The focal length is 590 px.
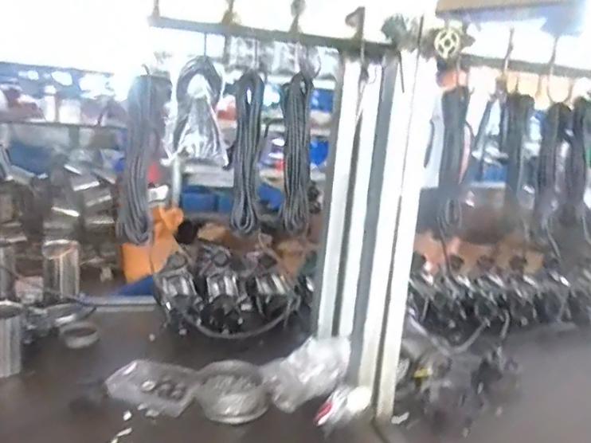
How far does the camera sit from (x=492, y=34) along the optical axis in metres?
1.040

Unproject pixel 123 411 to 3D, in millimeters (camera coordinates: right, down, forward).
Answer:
(-329, 362, 1118)

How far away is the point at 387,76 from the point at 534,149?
663 mm

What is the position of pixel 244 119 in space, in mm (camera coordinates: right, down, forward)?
(-112, -224, 1296)

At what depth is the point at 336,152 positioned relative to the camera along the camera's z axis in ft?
4.326

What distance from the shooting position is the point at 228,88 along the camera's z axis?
4.143 ft

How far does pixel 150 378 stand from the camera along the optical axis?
4.075 ft

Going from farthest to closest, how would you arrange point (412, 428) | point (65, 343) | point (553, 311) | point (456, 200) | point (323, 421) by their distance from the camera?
point (553, 311), point (456, 200), point (65, 343), point (412, 428), point (323, 421)

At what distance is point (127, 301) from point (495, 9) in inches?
45.82

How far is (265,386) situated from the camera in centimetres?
119.0

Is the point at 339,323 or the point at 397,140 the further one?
the point at 339,323

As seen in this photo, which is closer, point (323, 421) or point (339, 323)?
point (323, 421)

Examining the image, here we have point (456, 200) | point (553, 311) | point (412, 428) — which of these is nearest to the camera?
point (412, 428)

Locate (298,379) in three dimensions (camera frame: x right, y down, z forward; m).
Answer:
(0.006, 0.318, 1.180)

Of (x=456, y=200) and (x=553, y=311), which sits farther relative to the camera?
(x=553, y=311)

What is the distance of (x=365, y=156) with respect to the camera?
4.257 feet

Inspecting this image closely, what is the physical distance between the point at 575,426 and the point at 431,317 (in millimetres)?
464

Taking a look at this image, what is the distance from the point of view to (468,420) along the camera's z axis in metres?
1.182

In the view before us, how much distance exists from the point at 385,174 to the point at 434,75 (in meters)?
0.195

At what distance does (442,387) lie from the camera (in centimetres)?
127.5

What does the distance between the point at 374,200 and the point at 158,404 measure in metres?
0.586

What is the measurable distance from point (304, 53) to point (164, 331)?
0.737 m

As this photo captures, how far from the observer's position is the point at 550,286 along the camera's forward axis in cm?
188.0
